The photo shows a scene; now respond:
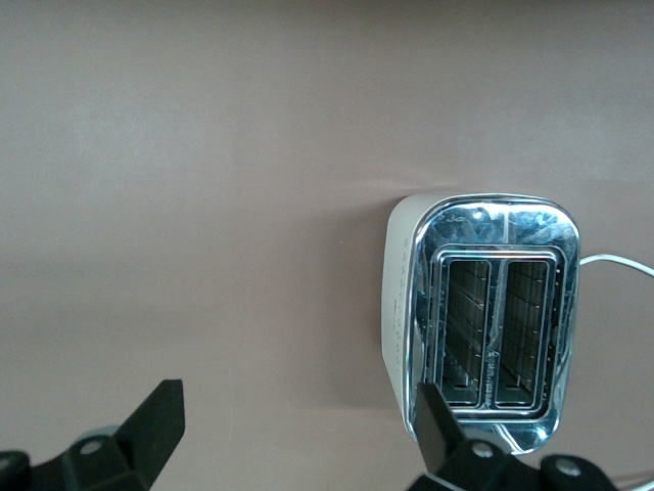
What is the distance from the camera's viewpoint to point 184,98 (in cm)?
49.5

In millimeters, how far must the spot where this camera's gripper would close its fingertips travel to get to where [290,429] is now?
446

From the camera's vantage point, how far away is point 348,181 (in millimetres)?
511

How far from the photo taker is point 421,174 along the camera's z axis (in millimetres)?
511

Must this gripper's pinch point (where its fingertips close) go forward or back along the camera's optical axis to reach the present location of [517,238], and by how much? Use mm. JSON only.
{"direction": "forward", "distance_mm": 175}

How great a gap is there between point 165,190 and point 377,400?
0.405 metres

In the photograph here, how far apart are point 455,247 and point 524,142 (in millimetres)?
258

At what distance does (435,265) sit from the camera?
0.345m

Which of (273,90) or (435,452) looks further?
(273,90)

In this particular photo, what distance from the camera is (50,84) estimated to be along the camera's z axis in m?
0.491

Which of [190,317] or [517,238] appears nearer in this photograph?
[517,238]

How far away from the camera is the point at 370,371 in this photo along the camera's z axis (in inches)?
21.61

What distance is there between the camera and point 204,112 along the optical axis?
49.7 cm

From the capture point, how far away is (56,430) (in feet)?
1.832

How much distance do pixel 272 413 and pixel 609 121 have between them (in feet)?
1.954

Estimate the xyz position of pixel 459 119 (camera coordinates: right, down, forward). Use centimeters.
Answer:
(16.5, -16.3, 50.1)

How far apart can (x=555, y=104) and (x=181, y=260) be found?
525 millimetres

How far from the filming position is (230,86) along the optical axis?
1.618 feet

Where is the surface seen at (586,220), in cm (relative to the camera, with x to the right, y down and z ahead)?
(34.1, -3.6, 52.1)

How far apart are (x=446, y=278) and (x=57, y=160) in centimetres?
49.9

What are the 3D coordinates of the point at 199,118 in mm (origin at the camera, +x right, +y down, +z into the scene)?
(-164, -163, 498)

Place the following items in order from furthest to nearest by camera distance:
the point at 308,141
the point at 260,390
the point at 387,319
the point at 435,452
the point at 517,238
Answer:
1. the point at 260,390
2. the point at 308,141
3. the point at 387,319
4. the point at 517,238
5. the point at 435,452

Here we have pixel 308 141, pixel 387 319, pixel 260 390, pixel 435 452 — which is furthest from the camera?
pixel 260 390

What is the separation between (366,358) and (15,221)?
50.1 cm

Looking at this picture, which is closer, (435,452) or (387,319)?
(435,452)

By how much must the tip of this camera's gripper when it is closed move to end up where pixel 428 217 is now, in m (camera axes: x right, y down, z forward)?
(0.096, -0.086, 0.178)

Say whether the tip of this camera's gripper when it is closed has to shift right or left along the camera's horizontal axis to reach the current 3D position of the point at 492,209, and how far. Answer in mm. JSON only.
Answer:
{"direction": "right", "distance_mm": 150}
